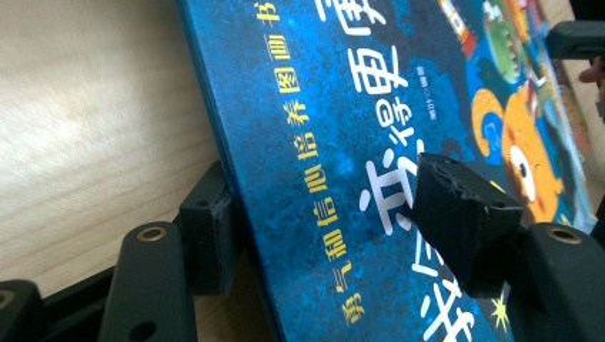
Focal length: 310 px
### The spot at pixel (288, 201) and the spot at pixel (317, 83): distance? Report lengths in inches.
My estimate is 1.5 inches.

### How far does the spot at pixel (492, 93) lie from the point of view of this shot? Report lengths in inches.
Estimated at 7.2 inches.

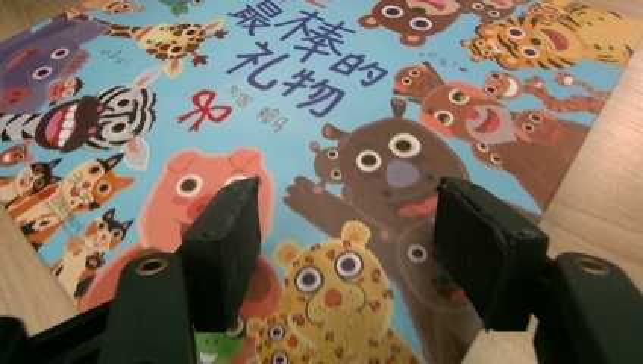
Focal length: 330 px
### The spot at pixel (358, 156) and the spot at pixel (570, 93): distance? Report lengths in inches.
My estimate is 3.8 inches.

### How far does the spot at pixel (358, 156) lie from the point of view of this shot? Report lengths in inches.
Estimated at 5.0 inches.

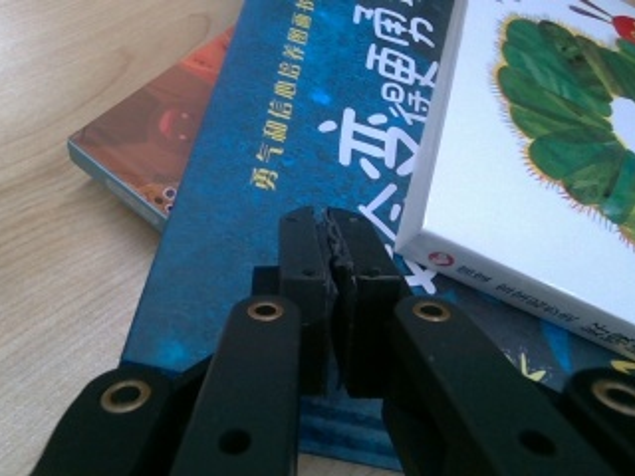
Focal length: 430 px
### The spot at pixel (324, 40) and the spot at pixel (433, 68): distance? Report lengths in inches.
My estimate is 1.7 inches.

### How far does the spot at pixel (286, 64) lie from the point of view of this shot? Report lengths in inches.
Estimated at 5.8 inches.

